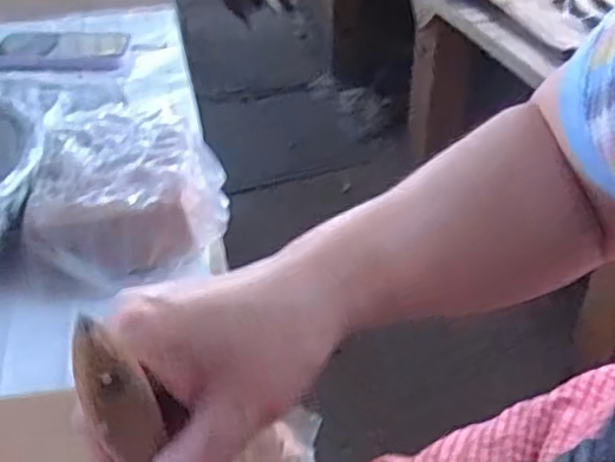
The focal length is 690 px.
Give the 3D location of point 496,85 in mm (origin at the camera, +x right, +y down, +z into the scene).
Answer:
(380, -292, 1445)

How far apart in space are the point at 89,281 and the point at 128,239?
0.144 feet

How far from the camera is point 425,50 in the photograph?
4.832ft

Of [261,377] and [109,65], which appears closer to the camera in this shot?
[261,377]

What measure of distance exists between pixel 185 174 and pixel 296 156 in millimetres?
1410

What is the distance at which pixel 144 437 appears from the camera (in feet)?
0.786

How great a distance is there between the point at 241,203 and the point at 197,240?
127.9 centimetres

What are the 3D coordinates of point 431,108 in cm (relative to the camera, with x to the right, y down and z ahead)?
(25.1, -24.8, 144.7)

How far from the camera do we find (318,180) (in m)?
1.862

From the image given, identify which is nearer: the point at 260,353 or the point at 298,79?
the point at 260,353

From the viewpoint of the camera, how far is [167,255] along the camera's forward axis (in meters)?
0.484

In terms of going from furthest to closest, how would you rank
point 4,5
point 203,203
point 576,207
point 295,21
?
point 295,21 > point 4,5 > point 203,203 > point 576,207

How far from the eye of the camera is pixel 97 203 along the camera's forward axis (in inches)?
18.24

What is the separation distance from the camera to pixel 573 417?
0.410 meters

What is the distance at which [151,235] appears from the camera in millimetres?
473

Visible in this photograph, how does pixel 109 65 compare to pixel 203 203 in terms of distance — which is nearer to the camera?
pixel 203 203

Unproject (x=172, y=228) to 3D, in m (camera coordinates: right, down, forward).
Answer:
(-0.093, -0.001, 0.474)

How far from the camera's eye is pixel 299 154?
74.43 inches

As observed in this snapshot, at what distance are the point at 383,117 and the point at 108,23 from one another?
119.6cm

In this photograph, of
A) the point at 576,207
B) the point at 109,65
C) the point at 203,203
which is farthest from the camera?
the point at 109,65

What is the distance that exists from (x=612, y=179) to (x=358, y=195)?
159.9 cm

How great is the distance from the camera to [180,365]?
238mm

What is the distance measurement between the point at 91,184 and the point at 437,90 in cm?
105.9
